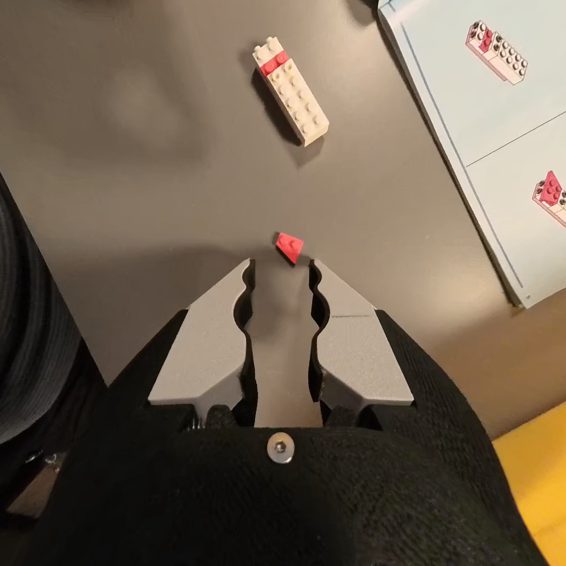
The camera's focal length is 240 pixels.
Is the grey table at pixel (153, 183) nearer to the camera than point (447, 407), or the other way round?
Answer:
Point (447, 407).
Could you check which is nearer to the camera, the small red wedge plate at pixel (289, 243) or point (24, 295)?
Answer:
The small red wedge plate at pixel (289, 243).
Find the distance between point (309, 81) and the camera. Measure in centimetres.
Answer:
Approximately 14.2 cm.
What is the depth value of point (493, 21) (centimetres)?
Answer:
Approximately 13.2 cm.
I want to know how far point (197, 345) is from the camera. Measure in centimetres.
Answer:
Approximately 7.9 cm.
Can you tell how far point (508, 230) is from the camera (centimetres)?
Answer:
Approximately 14.5 cm.
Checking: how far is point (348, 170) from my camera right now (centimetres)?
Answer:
Approximately 14.7 cm.
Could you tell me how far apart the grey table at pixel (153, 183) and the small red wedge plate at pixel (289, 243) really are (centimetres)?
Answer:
Approximately 9.7 cm.
